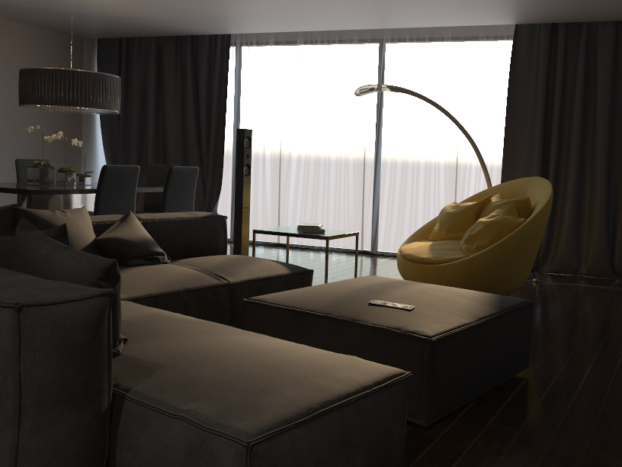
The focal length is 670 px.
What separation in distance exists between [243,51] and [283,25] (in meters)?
1.24

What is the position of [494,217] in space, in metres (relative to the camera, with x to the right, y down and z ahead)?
(1.36, -0.11, 4.87)

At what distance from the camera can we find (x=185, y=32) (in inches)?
312

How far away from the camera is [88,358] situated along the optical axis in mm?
1795

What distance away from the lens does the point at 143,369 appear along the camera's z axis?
2069 millimetres

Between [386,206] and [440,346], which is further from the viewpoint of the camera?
[386,206]

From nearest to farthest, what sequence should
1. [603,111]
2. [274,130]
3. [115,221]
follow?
[115,221] → [603,111] → [274,130]

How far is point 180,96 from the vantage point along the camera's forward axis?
8.60 meters

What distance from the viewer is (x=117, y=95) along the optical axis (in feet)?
19.5

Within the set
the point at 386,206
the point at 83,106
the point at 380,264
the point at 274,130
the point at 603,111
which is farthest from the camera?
the point at 274,130

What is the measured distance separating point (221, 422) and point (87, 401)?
368mm

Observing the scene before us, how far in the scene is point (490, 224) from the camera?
4.78m

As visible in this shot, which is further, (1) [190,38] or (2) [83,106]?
(1) [190,38]

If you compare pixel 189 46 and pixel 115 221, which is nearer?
pixel 115 221

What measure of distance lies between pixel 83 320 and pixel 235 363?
50 centimetres

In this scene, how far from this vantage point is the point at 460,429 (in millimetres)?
2677

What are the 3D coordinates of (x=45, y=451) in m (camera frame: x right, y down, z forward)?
(-0.65, 0.53, 1.74)

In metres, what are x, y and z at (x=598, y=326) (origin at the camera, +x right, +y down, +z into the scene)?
(1.98, 0.64, 4.48)

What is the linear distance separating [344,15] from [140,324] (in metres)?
4.80

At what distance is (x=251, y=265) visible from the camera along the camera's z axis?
3.99 meters

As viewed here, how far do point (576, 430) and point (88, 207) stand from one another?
15.6 ft

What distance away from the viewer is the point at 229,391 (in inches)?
74.0

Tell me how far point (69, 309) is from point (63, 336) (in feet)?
0.22
